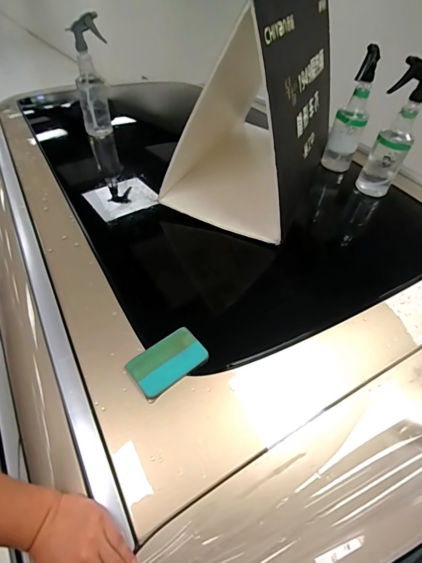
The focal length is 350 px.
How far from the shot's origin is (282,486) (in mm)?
483

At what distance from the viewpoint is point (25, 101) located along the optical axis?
159.1 cm

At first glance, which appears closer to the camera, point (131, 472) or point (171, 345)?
point (131, 472)

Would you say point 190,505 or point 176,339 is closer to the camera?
point 190,505

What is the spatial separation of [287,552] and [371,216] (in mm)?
881

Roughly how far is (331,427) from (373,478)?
81mm

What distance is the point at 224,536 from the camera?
448 millimetres

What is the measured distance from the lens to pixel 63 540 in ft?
1.291

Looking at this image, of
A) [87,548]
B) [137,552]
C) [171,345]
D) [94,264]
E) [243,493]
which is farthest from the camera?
[94,264]

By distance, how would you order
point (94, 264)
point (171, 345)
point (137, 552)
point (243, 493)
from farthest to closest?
point (94, 264), point (171, 345), point (243, 493), point (137, 552)

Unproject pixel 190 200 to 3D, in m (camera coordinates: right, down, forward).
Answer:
(-0.051, -0.203, 0.881)

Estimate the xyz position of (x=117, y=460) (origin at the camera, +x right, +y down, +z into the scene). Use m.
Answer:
(-0.129, 0.248, 0.487)

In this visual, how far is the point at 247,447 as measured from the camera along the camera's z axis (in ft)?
1.658

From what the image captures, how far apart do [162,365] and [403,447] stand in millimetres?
383

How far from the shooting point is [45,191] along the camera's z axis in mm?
860

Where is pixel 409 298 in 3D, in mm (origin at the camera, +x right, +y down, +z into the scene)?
(402, 35, 712)

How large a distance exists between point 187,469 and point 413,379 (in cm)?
40.4

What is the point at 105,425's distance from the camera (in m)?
0.512

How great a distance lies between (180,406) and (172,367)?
2.39 inches

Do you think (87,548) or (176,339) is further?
(176,339)

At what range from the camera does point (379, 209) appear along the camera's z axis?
1.024 metres

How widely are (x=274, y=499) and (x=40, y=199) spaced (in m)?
0.792

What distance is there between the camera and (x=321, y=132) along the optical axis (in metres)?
1.022
